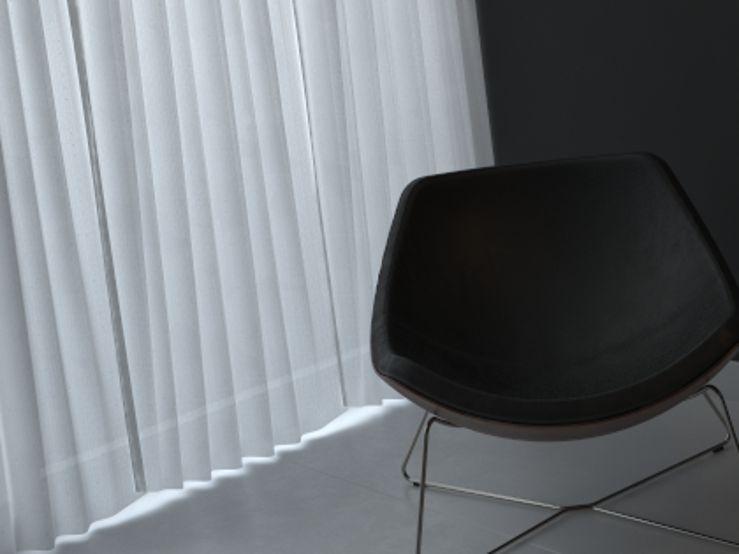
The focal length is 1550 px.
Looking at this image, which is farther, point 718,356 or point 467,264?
point 467,264

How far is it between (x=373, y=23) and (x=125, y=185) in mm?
812

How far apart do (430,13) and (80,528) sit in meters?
1.56

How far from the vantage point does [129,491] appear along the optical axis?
3739 millimetres

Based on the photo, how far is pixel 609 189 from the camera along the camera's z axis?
3.57 m

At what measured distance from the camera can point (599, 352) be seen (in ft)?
11.2

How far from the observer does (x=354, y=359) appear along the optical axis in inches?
162

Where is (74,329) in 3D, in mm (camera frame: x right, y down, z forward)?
(-656, 110, 3582)

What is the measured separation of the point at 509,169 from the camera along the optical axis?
3.61 meters

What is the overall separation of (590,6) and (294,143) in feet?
2.74

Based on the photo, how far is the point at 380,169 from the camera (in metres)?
4.07

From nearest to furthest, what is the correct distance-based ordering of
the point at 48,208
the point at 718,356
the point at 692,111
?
the point at 718,356
the point at 48,208
the point at 692,111

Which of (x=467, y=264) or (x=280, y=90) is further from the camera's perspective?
(x=280, y=90)

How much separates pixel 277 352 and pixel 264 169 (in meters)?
0.45

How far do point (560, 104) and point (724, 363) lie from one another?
1.27 metres

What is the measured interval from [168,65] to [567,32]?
108 centimetres

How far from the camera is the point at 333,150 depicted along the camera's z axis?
3.98 meters

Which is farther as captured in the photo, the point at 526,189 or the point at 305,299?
the point at 305,299

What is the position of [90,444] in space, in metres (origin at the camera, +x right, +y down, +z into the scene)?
(-0.63, 0.37, 3.66)

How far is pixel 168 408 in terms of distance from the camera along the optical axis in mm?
3770

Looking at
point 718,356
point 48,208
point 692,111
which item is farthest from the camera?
point 692,111

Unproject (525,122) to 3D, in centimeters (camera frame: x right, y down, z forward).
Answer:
(42, -42, 423)

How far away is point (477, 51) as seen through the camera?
4269 millimetres
